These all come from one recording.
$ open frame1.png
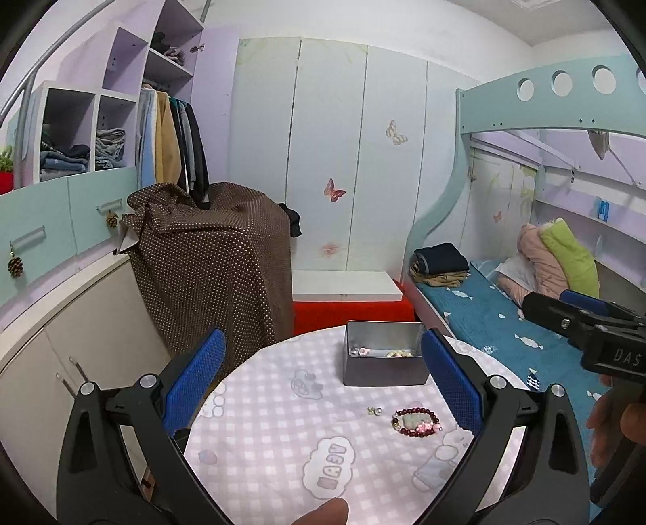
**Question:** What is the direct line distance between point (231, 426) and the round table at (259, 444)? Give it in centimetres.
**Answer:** 4.9

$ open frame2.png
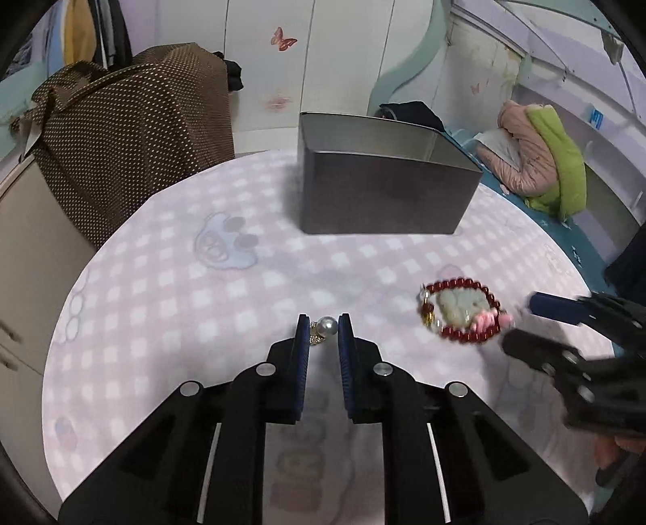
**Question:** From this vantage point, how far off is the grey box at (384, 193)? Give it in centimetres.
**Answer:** 16.6

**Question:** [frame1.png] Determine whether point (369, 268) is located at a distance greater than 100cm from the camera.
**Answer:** yes

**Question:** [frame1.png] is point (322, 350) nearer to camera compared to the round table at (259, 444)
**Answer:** no

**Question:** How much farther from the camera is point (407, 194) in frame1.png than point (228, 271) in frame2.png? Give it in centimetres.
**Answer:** 126.4

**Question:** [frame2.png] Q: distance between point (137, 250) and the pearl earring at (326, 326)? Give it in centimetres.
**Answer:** 16.0

